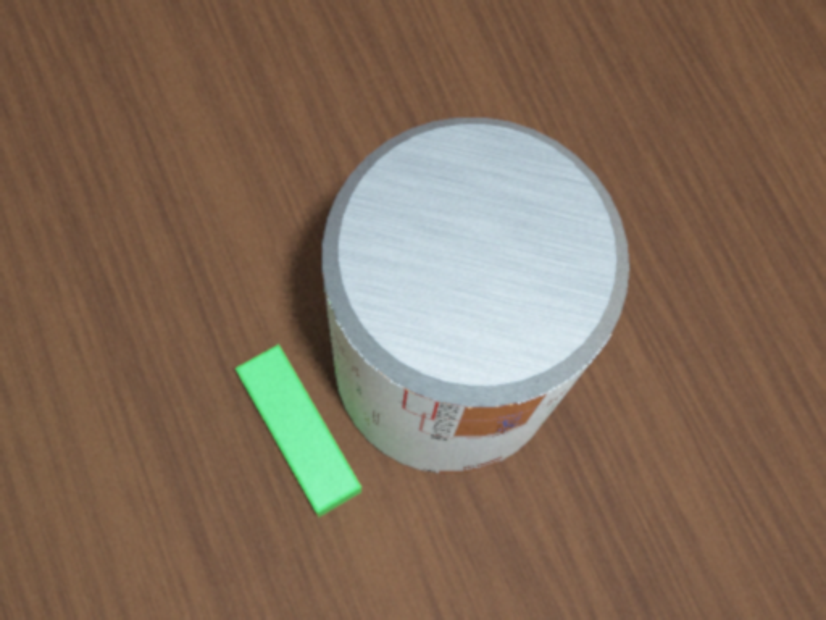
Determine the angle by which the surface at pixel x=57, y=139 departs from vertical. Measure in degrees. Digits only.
90
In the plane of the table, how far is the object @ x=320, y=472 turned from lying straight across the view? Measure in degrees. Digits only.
59
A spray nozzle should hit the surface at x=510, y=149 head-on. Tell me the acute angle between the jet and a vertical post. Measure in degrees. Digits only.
0
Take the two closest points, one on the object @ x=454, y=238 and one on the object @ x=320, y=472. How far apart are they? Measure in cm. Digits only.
0.9
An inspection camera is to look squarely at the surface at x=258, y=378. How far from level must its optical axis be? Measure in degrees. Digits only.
90
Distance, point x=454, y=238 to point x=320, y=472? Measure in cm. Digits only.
11.0
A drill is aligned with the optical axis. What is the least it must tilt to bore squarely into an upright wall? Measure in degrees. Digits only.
72
